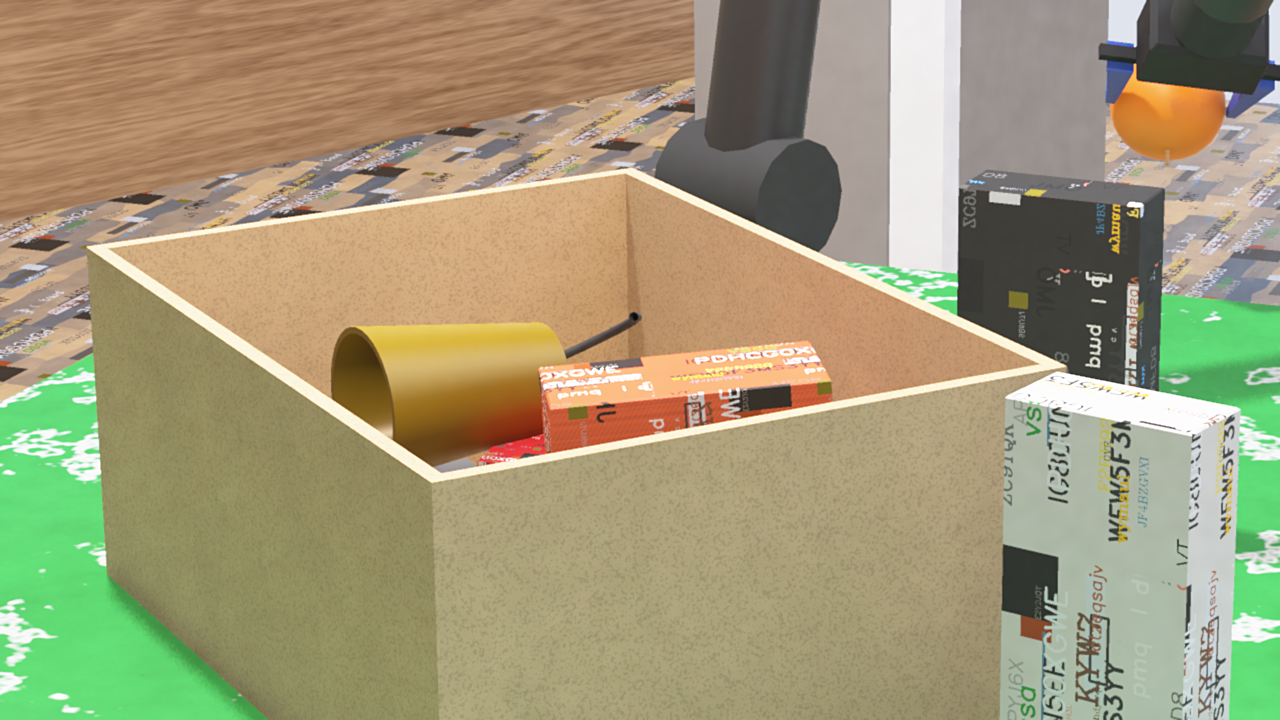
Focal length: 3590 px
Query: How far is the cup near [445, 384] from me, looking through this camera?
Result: I'd say 1.64 metres.
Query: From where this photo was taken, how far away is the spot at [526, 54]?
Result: The depth is 6.02 metres.
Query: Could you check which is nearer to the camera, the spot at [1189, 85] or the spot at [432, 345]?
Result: Going with the spot at [432, 345].
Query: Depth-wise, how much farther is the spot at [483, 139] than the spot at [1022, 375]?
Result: 4.33 metres more distance.
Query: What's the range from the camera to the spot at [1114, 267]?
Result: That's 1.78 metres.
